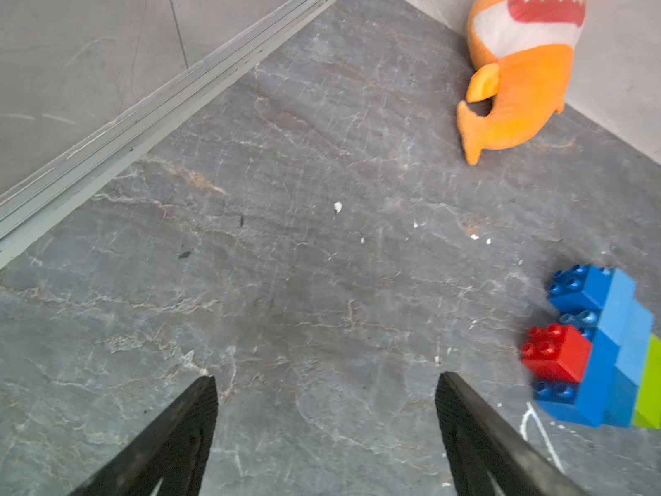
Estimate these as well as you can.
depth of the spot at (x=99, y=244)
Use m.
0.188 m
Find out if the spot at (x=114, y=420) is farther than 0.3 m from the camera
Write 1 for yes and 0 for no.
0
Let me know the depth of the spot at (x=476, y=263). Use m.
0.249 m
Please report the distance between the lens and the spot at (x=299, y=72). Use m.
0.289 m
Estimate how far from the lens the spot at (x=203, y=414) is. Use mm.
85 mm
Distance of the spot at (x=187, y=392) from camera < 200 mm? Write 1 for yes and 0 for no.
1
